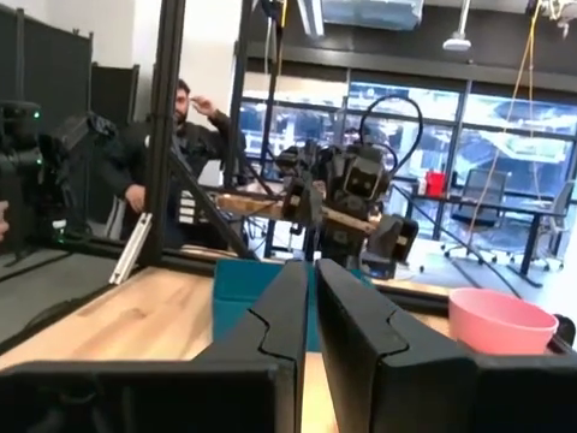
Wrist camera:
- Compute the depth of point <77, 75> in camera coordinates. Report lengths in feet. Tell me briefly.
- 10.6 feet, roughly.
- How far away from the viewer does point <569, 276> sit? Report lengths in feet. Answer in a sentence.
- Its depth is about 13.8 feet.
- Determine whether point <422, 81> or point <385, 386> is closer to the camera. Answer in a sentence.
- Point <385, 386> sits closer.
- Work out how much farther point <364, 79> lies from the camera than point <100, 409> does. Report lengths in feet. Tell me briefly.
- 14.3 feet, approximately.
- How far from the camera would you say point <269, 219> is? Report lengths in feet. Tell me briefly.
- Roughly 6.4 feet.
